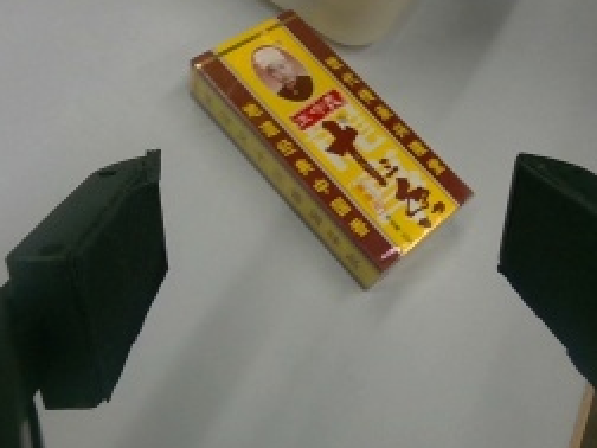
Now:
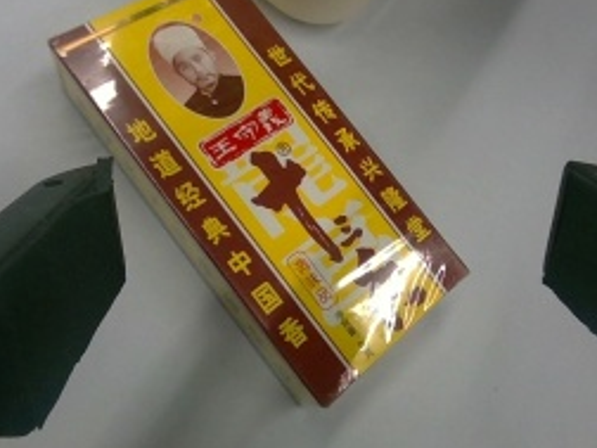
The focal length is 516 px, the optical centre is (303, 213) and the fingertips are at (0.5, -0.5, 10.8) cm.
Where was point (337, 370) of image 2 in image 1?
[389, 250]
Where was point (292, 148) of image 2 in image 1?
[348, 118]
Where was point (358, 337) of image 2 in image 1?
[402, 231]
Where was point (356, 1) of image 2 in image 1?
[382, 26]
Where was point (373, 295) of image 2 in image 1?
[409, 206]
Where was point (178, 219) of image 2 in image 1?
[279, 162]
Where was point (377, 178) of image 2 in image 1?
[406, 136]
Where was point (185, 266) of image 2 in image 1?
[279, 202]
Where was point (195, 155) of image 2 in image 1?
[287, 123]
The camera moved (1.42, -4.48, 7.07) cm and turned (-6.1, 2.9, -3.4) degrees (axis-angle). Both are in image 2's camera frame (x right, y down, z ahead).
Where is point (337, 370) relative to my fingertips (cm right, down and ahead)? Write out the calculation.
Same point in image 1: (389, 250)
Lens distortion: small
Corrected for the turn = (389, 250) rotated by (6.1, -2.9, 3.4) degrees = (361, 199)
Disparity in y = 199 - 370 = -171 px
Pixels from centre = 199 - 213 = -14 px
Depth = (focal length * move down - pixels from centre * move ahead) / disparity = (516 * (-4.48) - (-14) * 7.07) / (-171) = (-2311.68 - (-98.98)) / (-171) = -2212.7 / (-171) = 12.9 cm
Right of the camera = (x - centre x) * depth / focal length = (337 - 303) * 12.9 / 516 = 0.9 cm
Down from the camera = (y - centre y) * depth / focal length = (370 - 213) * 12.9 / 516 = 3.9 cm
From the fingertips = (right, down, depth) - fingertips = (0.9, 3.9, 12.9) - (0.5, -0.5, 10.8) = (0.4, 4.4, 2.1) cm
Between the fingers? no
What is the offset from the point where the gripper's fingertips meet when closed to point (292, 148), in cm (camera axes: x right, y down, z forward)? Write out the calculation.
Same point in image 1: (348, 118)
Lens distortion: small
Corrected for the turn = (348, 118) rotated by (6.1, -2.9, 3.4) degrees = (330, 62)
Disparity in y = 62 - 148 = -86 px
Pixels from centre = 62 - 213 = -151 px
Depth = (focal length * move down - pixels from centre * move ahead) / disparity = (516 * (-4.48) - (-151) * 7.07) / (-86) = (-2311.68 - (-1067.57)) / (-86) = -1244.11 / (-86) = 14.5 cm
Right of the camera = (x - centre x) * depth / focal length = (292 - 303) * 14.5 / 516 = -0.3 cm
Down from the camera = (y - centre y) * depth / focal length = (148 - 213) * 14.5 / 516 = -1.8 cm
From the fingertips = (right, down, depth) - fingertips = (-0.3, -1.8, 14.5) - (0.5, -0.5, 10.8) = (-0.8, -1.3, 3.7) cm
Between the fingers? no
